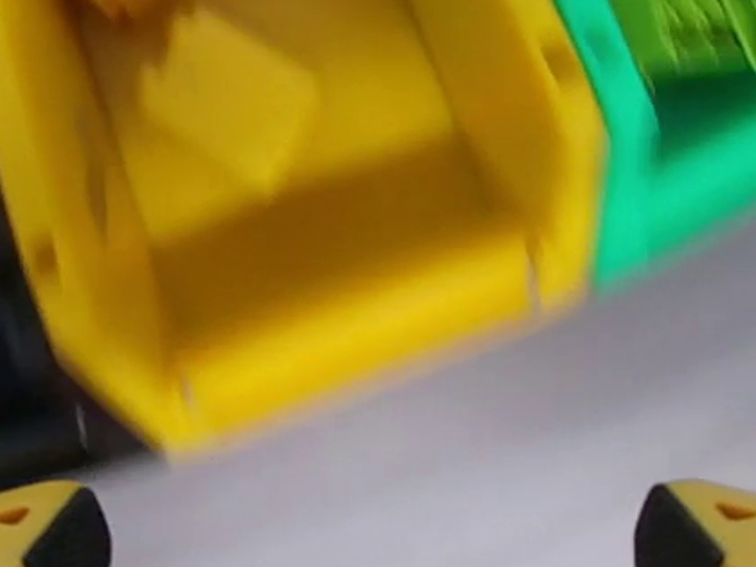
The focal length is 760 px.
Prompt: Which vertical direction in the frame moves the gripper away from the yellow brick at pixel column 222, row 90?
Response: down

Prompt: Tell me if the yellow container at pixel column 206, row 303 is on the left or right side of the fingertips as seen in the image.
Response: left

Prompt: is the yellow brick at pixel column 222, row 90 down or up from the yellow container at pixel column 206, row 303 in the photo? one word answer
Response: up

